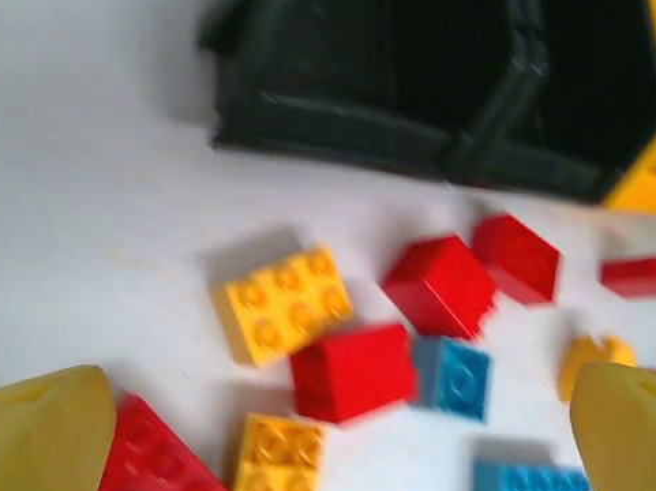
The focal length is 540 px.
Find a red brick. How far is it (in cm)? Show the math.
Location: (352, 371)
Edges: (294, 387), (412, 364)
Size in pixels = √((412 − 294)² + (387 − 364)²) = 120 px
True size ≈ 4.8 cm
Depth = focal length × true size ÷ size in pixels = 540 × 4.8 ÷ 120 = 21.6 cm
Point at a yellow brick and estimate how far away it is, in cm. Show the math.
Location: (284, 303)
Edges: (225, 332), (342, 282)
Size in pixels = √((342 − 225)² + (332 − 282)²) = 127 px
True size ≈ 5.0 cm
Depth = focal length × true size ÷ size in pixels = 540 × 5.0 ÷ 127 = 21.3 cm
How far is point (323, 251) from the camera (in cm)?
21.9
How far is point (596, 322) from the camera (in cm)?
33.9
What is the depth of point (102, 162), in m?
0.200
